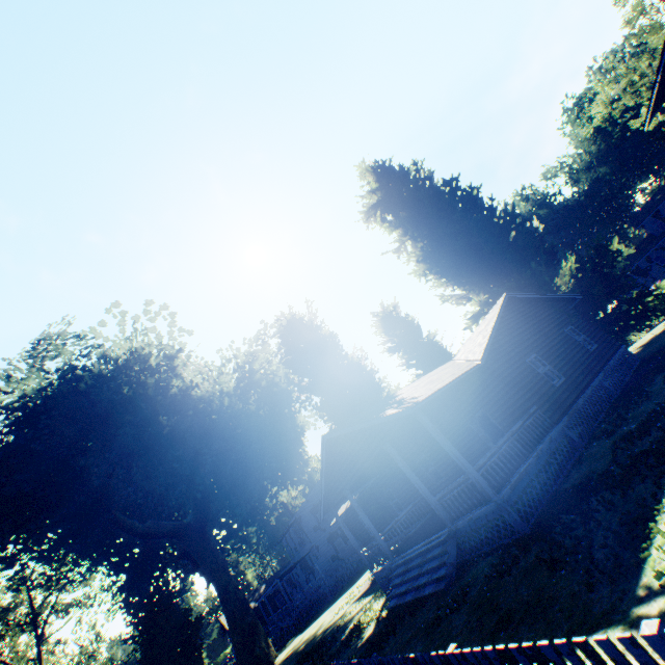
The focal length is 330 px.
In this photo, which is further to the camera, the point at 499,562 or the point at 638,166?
the point at 638,166

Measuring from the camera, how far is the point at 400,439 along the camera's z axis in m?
14.9

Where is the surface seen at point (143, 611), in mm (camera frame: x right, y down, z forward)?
(-10502, 15536, 18516)

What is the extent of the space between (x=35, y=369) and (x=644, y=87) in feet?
207

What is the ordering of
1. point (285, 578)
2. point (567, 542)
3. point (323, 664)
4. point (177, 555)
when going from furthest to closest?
point (285, 578), point (177, 555), point (323, 664), point (567, 542)

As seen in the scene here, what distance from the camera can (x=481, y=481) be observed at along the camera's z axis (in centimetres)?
991

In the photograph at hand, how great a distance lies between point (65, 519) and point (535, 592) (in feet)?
90.1

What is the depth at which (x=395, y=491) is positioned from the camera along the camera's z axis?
2136 centimetres

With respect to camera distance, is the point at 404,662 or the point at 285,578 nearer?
the point at 404,662

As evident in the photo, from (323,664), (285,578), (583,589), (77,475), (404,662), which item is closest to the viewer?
(404,662)

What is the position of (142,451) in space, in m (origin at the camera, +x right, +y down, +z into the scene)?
(-13.12, 8.23, 23.00)

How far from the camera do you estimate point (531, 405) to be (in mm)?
13148

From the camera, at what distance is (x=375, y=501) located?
23.3 metres

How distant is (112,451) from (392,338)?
2497 cm

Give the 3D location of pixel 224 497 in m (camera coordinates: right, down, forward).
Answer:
(-8.82, 13.51, 27.27)

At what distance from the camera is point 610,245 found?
20547 mm

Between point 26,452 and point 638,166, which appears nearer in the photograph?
point 26,452

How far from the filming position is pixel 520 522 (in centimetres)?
934

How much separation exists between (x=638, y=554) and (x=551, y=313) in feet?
54.1

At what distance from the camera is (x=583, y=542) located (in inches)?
261

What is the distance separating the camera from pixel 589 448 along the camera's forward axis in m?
11.6

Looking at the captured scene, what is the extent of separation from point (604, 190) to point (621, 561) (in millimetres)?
90230

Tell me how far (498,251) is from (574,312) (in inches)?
255
